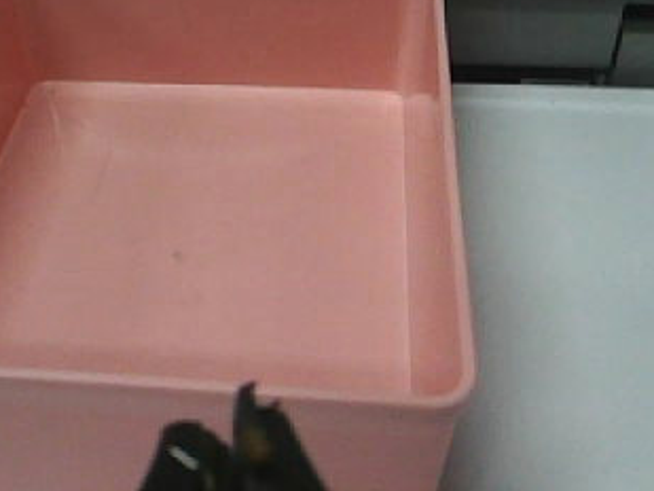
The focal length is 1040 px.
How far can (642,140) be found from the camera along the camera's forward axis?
22.91 inches

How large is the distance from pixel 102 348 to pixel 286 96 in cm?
21.2

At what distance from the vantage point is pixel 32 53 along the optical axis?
592 mm

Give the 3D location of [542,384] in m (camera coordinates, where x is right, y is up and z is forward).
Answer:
(0.090, -0.058, 0.455)

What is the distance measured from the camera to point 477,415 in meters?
0.441

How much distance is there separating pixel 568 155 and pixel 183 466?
0.498 metres

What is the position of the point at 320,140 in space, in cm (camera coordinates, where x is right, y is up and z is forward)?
(-0.3, 5.7, 57.1)

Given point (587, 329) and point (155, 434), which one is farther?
point (587, 329)

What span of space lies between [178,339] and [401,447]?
0.530 ft

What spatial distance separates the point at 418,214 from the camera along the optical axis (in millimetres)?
476

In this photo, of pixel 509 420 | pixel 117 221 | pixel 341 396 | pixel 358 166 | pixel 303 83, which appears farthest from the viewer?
pixel 303 83

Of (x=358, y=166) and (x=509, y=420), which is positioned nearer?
(x=509, y=420)

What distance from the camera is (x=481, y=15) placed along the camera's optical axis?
60.2 cm

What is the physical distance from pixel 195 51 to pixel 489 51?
17.2 cm

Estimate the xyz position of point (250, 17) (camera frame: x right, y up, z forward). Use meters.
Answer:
(-0.042, 0.127, 0.575)

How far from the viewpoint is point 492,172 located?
56.0cm

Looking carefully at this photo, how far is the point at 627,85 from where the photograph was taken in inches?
24.81

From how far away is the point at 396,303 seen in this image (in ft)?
1.584

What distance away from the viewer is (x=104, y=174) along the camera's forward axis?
21.42 inches

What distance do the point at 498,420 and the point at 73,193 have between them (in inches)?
9.51

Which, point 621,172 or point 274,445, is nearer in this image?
point 274,445

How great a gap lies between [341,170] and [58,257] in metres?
0.156

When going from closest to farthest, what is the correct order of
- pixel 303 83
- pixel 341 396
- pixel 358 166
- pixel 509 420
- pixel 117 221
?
pixel 341 396 → pixel 509 420 → pixel 117 221 → pixel 358 166 → pixel 303 83
